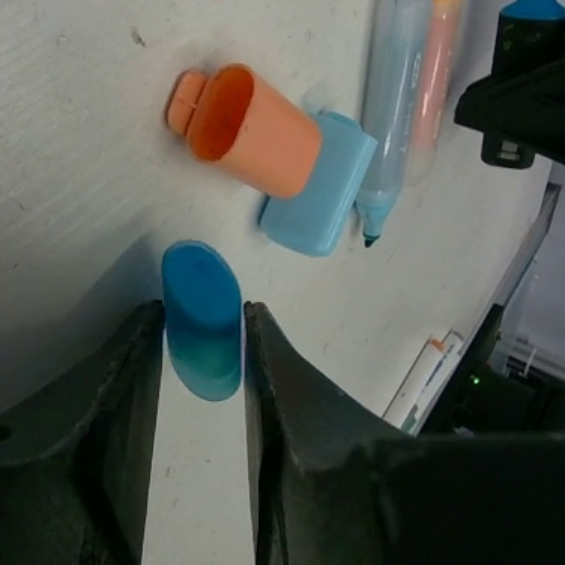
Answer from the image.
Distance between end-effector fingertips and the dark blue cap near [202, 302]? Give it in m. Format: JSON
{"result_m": 0.017}
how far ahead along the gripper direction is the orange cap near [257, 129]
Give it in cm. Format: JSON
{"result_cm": 2.0}
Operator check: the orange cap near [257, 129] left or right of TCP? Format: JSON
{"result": "right"}
